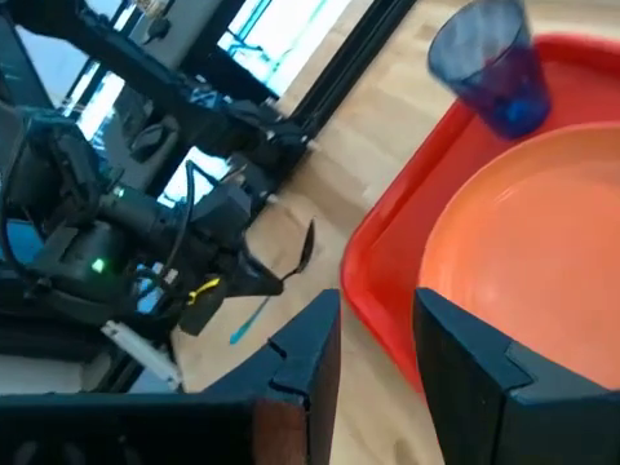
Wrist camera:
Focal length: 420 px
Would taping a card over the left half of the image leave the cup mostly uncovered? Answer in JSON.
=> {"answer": "yes"}
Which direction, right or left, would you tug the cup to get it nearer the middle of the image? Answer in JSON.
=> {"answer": "left"}
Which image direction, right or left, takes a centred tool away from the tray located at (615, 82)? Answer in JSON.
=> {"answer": "left"}
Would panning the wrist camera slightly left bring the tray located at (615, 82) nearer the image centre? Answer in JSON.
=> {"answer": "no"}
